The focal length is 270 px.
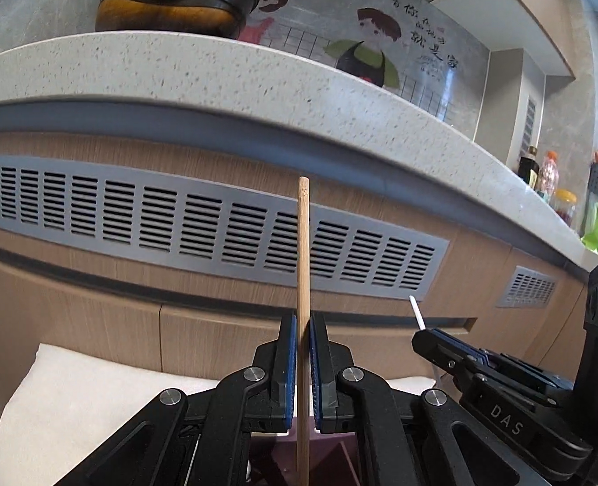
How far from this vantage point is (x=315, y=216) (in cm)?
22.7

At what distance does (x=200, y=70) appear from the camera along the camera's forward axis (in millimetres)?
144

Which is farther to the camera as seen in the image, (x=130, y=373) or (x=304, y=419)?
(x=130, y=373)

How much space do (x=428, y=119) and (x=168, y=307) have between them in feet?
0.963

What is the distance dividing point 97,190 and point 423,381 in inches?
18.47

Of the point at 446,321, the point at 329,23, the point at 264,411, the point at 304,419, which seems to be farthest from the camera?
the point at 329,23

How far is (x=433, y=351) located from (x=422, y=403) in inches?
4.18

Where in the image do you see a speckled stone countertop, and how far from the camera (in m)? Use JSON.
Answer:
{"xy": [211, 70], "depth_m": 0.146}

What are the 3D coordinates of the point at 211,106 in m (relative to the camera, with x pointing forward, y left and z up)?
(0.157, 0.058, 0.091)

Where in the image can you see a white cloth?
[80, 391]

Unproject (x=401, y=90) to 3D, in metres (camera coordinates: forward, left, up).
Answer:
(0.732, -0.333, 0.497)

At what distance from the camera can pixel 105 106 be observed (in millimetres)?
151

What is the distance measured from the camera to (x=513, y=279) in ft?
1.118

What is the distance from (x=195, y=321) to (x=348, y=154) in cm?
20.9

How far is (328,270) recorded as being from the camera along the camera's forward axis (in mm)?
251

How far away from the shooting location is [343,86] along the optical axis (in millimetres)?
169

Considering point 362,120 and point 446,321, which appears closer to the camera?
point 362,120

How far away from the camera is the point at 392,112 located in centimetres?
18.3

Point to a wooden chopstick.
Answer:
(302,251)

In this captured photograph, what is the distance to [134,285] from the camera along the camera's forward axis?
22.5 centimetres
